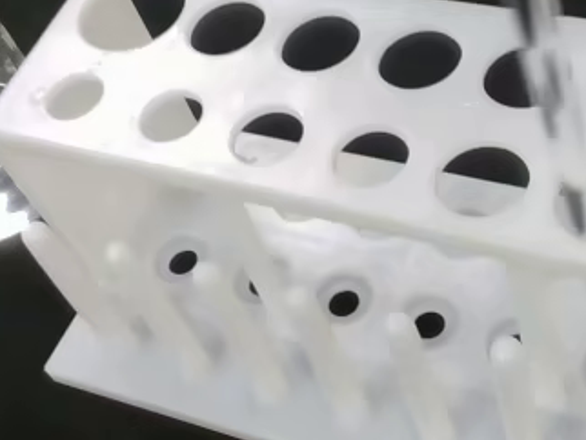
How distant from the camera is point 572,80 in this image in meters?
0.267

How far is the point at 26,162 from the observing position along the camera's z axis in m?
0.315

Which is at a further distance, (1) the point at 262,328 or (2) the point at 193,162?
(1) the point at 262,328

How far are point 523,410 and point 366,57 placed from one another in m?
0.098

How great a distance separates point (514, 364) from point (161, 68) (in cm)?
12.5

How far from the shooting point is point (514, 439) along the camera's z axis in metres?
0.284

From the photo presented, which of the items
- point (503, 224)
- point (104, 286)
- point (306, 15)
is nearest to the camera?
point (503, 224)

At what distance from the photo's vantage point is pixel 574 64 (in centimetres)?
27.0

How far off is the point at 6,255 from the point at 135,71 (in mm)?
122

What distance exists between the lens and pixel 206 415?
1.114 ft

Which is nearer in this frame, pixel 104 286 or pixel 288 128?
pixel 288 128

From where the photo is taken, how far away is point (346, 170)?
0.311m

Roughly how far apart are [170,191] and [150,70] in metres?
0.077

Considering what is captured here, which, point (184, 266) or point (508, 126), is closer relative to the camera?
point (508, 126)

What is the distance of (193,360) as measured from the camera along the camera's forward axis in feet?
1.111

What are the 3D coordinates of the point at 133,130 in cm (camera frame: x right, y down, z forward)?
(-4.1, -2.3, 29.3)

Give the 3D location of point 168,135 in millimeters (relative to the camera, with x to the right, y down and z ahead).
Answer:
(-33, -23, 300)

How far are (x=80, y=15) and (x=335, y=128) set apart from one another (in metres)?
0.095

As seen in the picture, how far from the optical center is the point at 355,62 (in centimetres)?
28.7

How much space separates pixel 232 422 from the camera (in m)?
0.336

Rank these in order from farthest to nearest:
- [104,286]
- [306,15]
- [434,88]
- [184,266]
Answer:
[184,266], [104,286], [306,15], [434,88]

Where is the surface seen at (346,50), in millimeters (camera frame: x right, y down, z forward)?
(16, -50, 325)

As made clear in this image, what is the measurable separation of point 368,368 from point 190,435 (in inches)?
2.26
